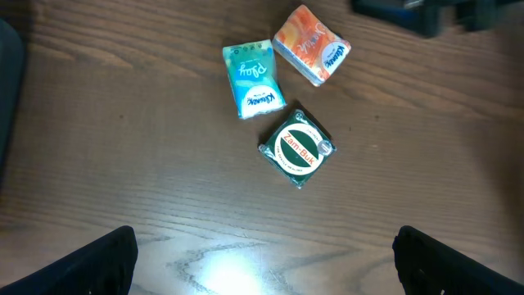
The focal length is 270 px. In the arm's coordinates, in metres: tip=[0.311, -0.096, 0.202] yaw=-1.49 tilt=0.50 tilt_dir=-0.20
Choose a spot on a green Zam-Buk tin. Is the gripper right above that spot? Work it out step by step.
Green Zam-Buk tin: pixel (297, 150)
Spot straight below the gripper: (236, 181)
Gap right in the picture ≈ 0.065 m
Gap up in the picture ≈ 0.036 m
Picture right, in the arm's axes = (cos(yaw), sin(yaw)) = (cos(-1.49), sin(-1.49)) = (0.081, -0.997)
Picture up, in the arm's axes = (-sin(yaw), cos(yaw)) = (0.997, 0.081)
Move = gap right · picture right + gap up · picture up = 0.065 · (0.081, -0.997) + 0.036 · (0.997, 0.081) = (0.041, -0.062) m
New position = tip + move = (0.311, -0.096) + (0.041, -0.062) = (0.352, -0.158) m
Distance to move = √(0.041² + (-0.062)²) = 0.074 m
Lined up (within 0.02 m)? 0.074 ≥ 0.02, so no
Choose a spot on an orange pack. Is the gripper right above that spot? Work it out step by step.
Orange pack: pixel (315, 50)
Spot straight below the gripper: (236, 181)
Gap right in the picture ≈ 0.081 m
Gap up in the picture ≈ 0.143 m
Picture right, in the arm's axes = (cos(yaw), sin(yaw)) = (cos(-1.49), sin(-1.49)) = (0.081, -0.997)
Picture up, in the arm's axes = (-sin(yaw), cos(yaw)) = (0.997, 0.081)
Move = gap right · picture right + gap up · picture up = 0.081 · (0.081, -0.997) + 0.143 · (0.997, 0.081) = (0.149, -0.069) m
New position = tip + move = (0.311, -0.096) + (0.149, -0.069) = (0.460, -0.165) m
Distance to move = √(0.149² + (-0.069)²) = 0.164 m
Lined up (within 0.02 m)? 0.164 ≥ 0.02, so no
